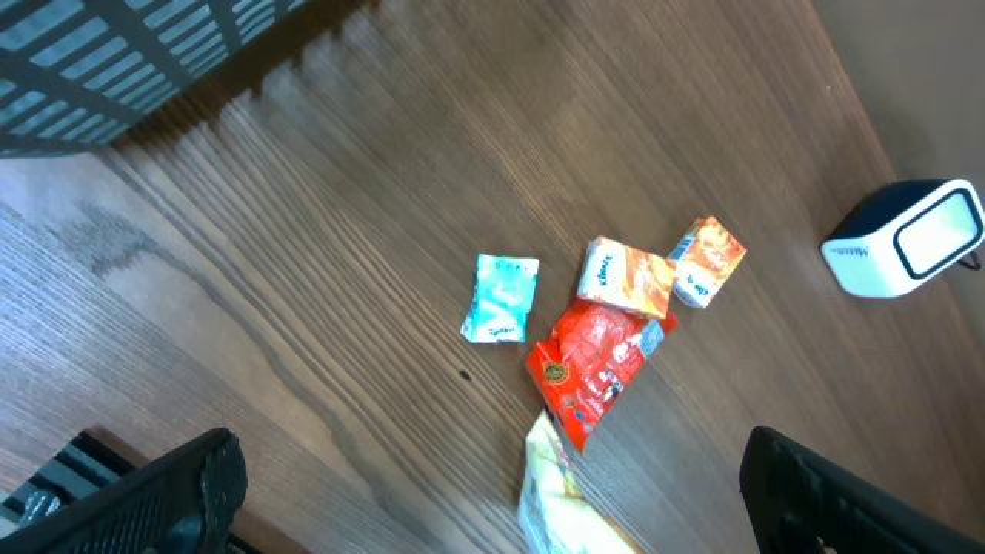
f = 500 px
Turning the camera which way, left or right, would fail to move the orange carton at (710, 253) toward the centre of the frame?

left

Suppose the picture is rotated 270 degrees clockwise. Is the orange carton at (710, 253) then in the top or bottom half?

top

